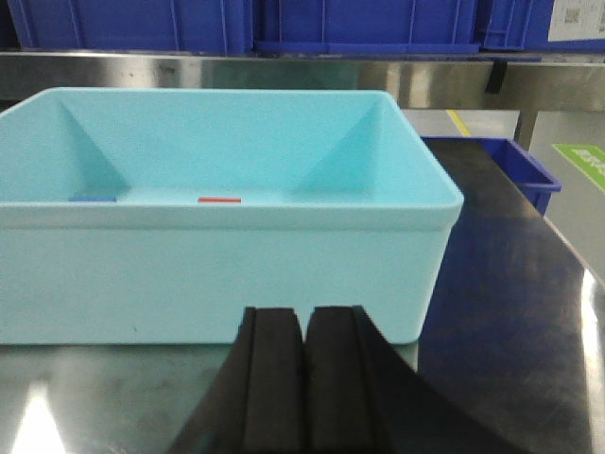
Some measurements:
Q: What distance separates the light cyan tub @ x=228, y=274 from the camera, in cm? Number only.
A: 26.3
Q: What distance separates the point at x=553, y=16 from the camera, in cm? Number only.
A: 68.9
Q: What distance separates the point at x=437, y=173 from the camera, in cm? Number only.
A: 28.0
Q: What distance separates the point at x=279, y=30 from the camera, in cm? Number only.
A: 73.1
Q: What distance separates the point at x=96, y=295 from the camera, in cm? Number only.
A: 27.1
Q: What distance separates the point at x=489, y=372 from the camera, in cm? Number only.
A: 28.0
